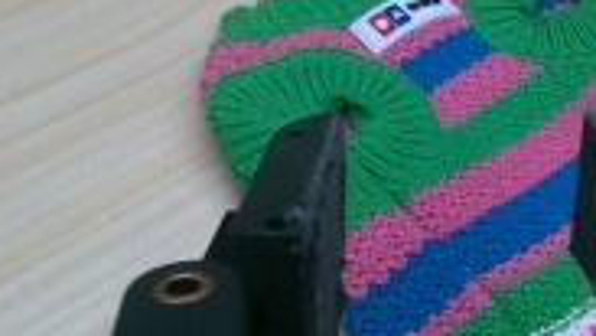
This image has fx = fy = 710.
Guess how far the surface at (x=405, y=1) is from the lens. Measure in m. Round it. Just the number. 0.23
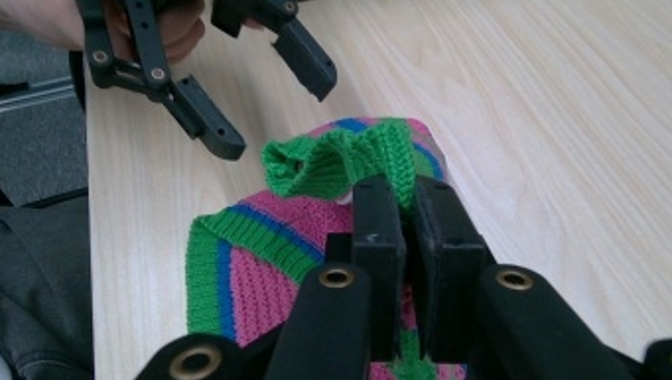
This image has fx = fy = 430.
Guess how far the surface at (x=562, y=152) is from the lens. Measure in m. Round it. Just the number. 0.27
